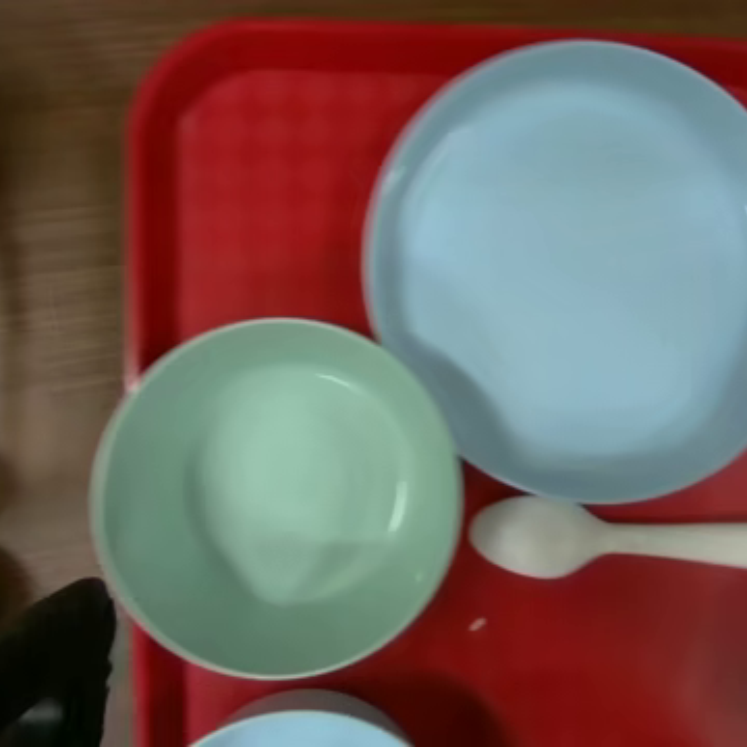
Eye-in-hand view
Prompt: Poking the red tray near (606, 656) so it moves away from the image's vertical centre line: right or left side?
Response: Left.

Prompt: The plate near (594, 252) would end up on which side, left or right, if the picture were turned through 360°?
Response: Right.

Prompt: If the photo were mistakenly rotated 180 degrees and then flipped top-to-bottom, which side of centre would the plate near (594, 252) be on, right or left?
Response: Left.

